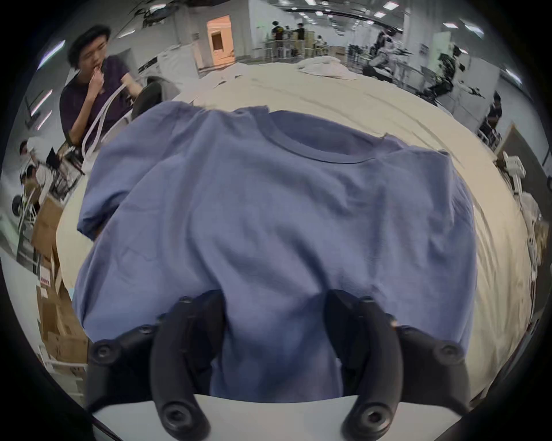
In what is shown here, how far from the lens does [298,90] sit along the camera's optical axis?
0.305 metres

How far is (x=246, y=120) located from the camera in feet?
0.619

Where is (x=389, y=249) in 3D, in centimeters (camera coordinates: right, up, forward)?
(9.5, -2.4, 11.5)

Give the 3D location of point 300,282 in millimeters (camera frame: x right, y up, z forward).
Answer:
(17, -44, 111)

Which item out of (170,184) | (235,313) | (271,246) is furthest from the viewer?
(170,184)

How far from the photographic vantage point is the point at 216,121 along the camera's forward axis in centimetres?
18.5

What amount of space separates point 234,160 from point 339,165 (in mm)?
111

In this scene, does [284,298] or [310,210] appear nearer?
[284,298]

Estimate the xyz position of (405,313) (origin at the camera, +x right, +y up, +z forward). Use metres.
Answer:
(0.104, -0.075, 0.090)

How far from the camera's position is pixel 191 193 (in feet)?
0.464

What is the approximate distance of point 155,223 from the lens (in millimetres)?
125

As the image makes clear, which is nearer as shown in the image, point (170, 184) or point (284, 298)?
point (284, 298)

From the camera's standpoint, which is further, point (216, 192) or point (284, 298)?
point (216, 192)

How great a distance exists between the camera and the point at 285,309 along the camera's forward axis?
10.2cm

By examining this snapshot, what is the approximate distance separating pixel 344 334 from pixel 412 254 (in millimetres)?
99

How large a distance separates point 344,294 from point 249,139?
18.3 cm

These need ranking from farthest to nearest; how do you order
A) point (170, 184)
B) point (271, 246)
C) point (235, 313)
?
point (170, 184), point (271, 246), point (235, 313)

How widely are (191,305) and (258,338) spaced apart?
1.98 inches

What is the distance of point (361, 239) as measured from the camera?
0.405ft

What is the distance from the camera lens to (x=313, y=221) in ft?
0.427

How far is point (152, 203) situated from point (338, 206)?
0.590ft

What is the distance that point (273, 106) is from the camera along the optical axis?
254 millimetres

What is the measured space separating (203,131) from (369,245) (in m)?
0.223
